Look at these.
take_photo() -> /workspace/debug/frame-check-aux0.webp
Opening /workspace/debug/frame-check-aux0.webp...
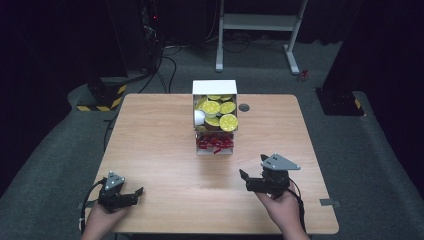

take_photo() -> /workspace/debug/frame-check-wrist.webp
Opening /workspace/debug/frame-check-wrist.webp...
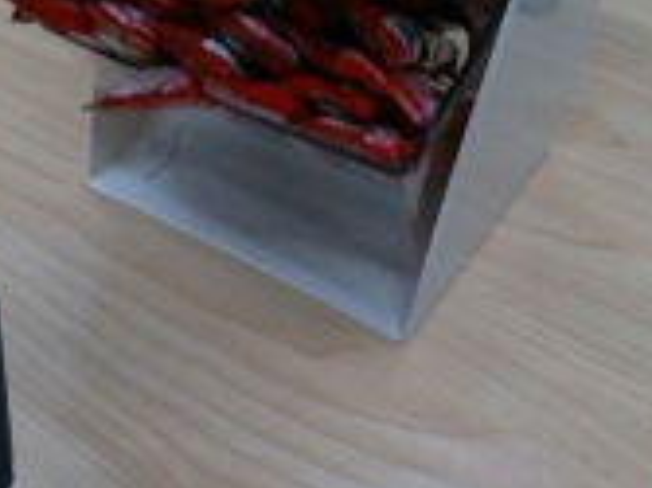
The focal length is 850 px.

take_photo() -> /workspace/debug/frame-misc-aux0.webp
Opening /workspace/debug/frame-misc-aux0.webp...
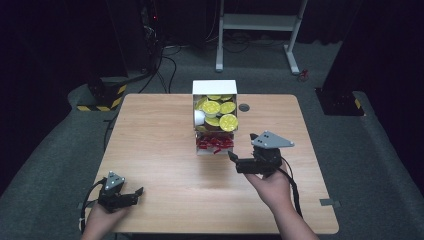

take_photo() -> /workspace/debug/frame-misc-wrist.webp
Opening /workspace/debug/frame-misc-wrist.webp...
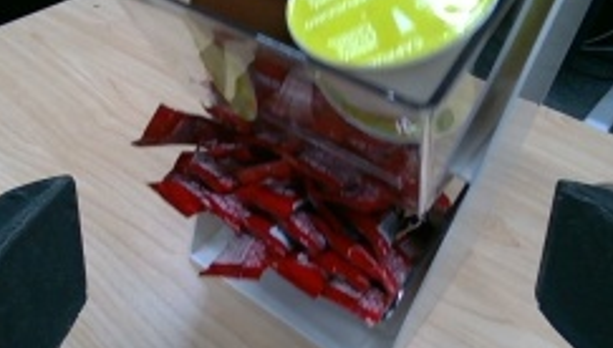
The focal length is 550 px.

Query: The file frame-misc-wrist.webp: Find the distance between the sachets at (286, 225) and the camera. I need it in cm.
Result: 23.5
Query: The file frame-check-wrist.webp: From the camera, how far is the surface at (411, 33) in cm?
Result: 21.9
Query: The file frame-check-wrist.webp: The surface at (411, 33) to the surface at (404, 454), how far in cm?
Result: 11.7
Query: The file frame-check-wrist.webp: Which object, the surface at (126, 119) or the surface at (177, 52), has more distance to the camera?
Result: surface at (126, 119)
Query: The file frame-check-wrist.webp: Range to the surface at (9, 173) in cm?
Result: 32.1
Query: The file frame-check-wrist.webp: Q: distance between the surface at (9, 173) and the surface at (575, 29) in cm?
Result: 21.2
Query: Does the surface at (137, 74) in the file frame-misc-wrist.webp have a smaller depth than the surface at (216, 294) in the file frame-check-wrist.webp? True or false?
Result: false
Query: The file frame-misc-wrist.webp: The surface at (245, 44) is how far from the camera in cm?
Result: 15.6
